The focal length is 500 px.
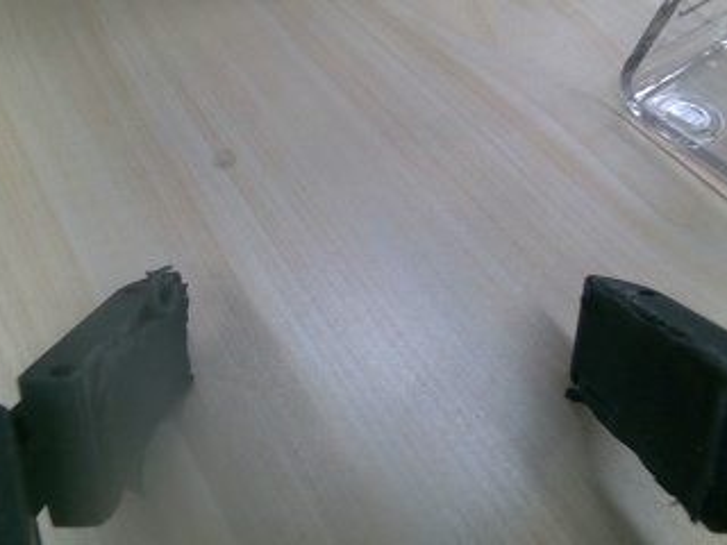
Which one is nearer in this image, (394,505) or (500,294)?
(394,505)

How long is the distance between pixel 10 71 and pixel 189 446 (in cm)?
12.6

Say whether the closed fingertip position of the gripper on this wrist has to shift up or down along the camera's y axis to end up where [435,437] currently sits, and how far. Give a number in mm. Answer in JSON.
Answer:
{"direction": "down", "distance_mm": 26}

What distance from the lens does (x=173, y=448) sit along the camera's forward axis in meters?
0.094

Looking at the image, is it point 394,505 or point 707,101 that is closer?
point 394,505

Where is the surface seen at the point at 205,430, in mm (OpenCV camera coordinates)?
(-31, 31, 96)

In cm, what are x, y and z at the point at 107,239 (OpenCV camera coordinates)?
(-6.1, -0.8, 11.4)

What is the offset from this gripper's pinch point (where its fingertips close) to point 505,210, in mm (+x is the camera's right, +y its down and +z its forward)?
(32, -22, 10)

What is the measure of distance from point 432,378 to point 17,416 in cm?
7.2

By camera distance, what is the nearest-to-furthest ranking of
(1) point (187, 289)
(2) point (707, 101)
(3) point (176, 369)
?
(3) point (176, 369) < (1) point (187, 289) < (2) point (707, 101)

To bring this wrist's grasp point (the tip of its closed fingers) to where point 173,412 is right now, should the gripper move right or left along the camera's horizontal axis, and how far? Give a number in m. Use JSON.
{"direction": "left", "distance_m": 0.040}

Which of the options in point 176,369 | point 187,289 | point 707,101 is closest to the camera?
point 176,369

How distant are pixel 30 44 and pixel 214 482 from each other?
0.143 metres

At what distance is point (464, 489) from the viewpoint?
0.093m

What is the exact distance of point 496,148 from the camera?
131 millimetres

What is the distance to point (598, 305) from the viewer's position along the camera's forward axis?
83 millimetres

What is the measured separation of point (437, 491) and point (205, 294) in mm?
63

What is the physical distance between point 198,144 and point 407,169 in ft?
0.182

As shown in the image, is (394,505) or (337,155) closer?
(394,505)

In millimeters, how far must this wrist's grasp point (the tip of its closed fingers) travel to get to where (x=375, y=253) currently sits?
11

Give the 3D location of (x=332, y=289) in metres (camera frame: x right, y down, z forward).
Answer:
(-0.007, 0.004, 0.111)

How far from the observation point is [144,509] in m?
0.089

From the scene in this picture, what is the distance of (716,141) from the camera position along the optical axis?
0.135m

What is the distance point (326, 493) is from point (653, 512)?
2.36 inches

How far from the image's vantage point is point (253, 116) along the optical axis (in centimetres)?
13.3

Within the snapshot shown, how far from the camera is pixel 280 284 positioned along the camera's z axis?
111 mm

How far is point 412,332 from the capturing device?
107 mm
